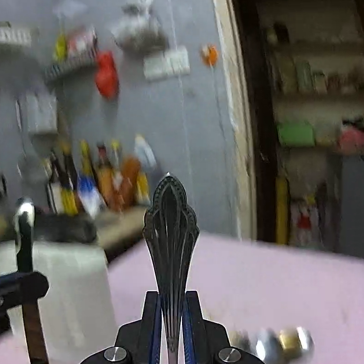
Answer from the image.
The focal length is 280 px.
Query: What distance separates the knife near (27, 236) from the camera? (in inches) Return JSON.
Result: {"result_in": 6.3}
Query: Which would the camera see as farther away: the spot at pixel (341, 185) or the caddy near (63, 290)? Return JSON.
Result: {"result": "spot at pixel (341, 185)"}
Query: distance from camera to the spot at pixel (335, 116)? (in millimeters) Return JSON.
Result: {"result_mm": 1858}
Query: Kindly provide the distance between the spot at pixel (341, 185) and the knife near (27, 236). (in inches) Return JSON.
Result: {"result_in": 47.2}
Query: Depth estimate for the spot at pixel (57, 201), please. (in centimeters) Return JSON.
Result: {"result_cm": 99.7}
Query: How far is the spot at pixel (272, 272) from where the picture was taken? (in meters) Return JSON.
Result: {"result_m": 0.438}
